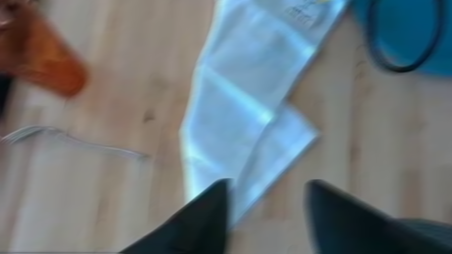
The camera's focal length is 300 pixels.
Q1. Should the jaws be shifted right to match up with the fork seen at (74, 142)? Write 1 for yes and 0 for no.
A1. 0

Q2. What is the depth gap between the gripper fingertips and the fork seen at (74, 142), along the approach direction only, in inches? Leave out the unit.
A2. 11.2

